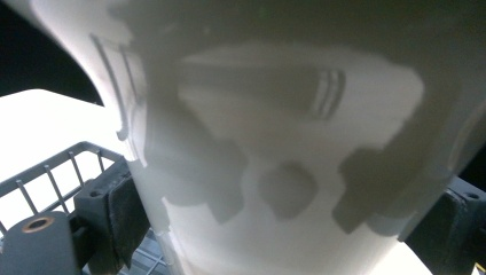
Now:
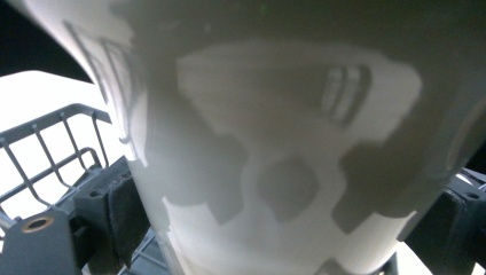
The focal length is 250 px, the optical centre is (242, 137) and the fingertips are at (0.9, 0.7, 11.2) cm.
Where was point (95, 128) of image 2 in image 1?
[100, 165]
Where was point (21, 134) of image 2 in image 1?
[35, 174]
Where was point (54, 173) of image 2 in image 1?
[61, 206]
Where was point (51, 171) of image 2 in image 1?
[58, 204]
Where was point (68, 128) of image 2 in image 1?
[75, 165]
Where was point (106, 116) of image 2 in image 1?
[110, 154]
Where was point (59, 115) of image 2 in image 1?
[68, 153]
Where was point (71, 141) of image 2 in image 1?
[77, 176]
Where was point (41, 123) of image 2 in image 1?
[52, 162]
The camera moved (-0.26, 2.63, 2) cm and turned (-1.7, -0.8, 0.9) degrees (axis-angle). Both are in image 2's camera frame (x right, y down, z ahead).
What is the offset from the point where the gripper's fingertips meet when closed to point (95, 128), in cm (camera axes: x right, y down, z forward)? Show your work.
Same point in image 1: (100, 165)
Lens distortion: small
Corrected for the turn = (100, 165) rotated by (1.7, 0.8, -0.9) degrees = (105, 159)
Shift in y = 159 - 128 = 31 px
Pixels from centre = 159 - 137 = 22 px
Depth = (focal length * move down - pixels from centre * move ahead) / shift = (250 * 2.63 - 22 * 2) / 31 = (657.5 - 44) / 31 = 613.5 / 31 = 19.8 cm
Right of the camera = (x - centre x) * depth / focal length = (95 - 242) * 19.8 / 250 = -11.6 cm
Down from the camera = (y - centre y) * depth / focal length = (128 - 137) * 19.8 / 250 = -0.7 cm
Offset = (right, down, depth) - fingertips = (-11.6, -0.7, 19.8) - (0.9, 0.7, 11.2) = (-12.5, -1.4, 8.6) cm
If I closed now, would that point be between the fingertips? no
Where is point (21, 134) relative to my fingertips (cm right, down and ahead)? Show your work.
Same point in image 1: (35, 174)
Lens distortion: small
Corrected for the turn = (35, 174) rotated by (1.7, 0.8, -0.9) degrees = (42, 169)
Shift in y = 169 - 134 = 35 px
Pixels from centre = 169 - 137 = 32 px
Depth = (focal length * move down - pixels from centre * move ahead) / shift = (250 * 2.63 - 32 * 2) / 35 = (657.5 - 64) / 35 = 593.5 / 35 = 17.0 cm
Right of the camera ~ -15.2 cm
Down from the camera ~ -0.2 cm
Offset = (right, down, depth) - fingertips = (-15.2, -0.2, 17.0) - (0.9, 0.7, 11.2) = (-16.1, -0.9, 5.8) cm
If I closed now, would that point be between the fingertips? no
